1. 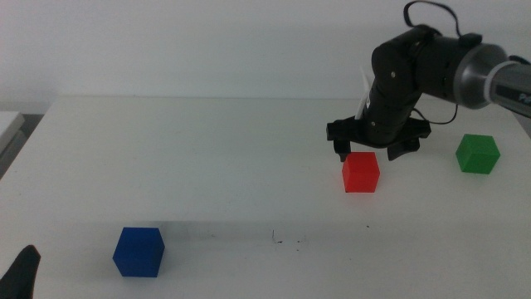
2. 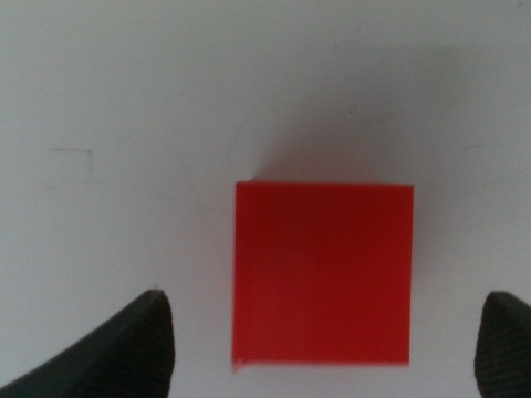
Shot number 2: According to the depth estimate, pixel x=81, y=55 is 18.0 cm from the camera.
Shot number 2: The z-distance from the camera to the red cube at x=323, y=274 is 14.4 cm.
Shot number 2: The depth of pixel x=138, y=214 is 18.4 cm.
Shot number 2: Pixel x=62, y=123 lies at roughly 18.2 cm from the camera.
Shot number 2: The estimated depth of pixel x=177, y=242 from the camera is 18.4 cm.
